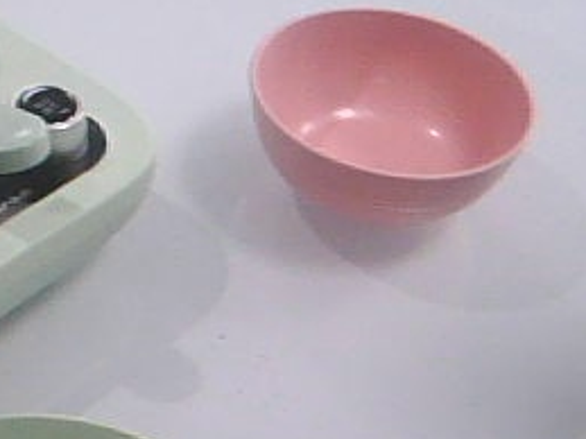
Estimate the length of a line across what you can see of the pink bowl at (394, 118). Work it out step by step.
Actual span ≈ 13.0 cm
Edge pixels: (253, 82), (518, 148)
Span in pixels = √((518 - 253)² + (148 - 82)²) = 273 px
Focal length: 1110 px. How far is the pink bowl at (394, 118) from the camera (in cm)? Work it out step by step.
Depth = focal length × actual span / span in pixels = 1110 × 13.0 / 273 = 52.9 cm
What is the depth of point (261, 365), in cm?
48.1
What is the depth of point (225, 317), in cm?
49.8
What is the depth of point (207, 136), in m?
0.587
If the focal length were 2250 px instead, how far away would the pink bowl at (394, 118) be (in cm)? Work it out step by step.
Depth = focal length × actual span / span in pixels = 2250 × 13.0 / 273 = 107.1 cm
